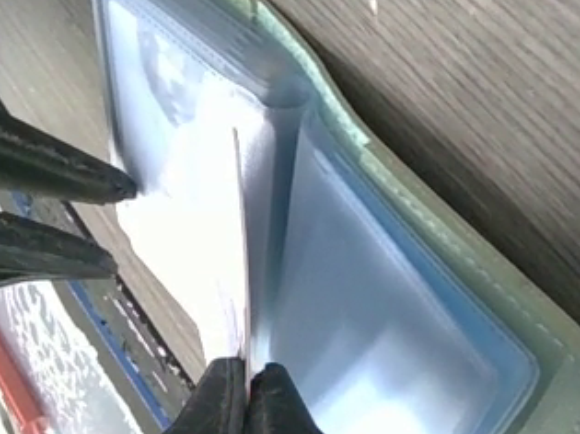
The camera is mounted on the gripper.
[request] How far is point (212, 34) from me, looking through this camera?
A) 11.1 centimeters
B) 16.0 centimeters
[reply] B
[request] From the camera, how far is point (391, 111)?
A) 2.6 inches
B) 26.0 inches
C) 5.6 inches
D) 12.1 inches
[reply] C
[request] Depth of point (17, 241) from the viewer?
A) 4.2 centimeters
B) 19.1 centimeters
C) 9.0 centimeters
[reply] B
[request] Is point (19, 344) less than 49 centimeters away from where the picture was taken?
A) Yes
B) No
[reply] B
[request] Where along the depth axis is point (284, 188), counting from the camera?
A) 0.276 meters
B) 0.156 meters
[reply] B
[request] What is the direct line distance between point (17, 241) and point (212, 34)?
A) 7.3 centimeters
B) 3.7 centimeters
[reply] A
